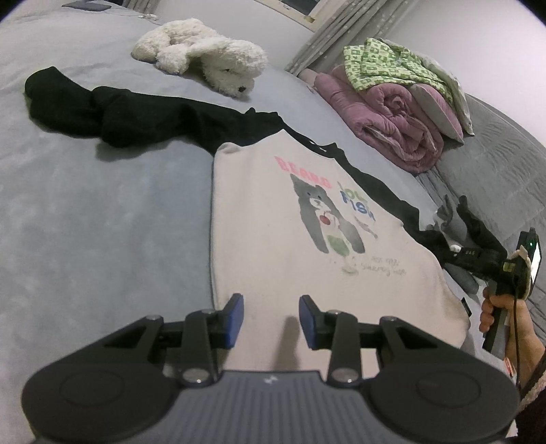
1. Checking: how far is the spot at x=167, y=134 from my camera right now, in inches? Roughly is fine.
9 inches
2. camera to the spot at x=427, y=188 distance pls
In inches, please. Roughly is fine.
40 inches
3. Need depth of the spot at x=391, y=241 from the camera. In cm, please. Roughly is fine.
36 centimeters
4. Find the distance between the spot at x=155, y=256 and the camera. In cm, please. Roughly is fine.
15 centimeters
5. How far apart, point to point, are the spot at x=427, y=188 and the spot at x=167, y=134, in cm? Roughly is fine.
116 centimeters
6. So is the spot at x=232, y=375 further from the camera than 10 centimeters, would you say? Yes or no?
No
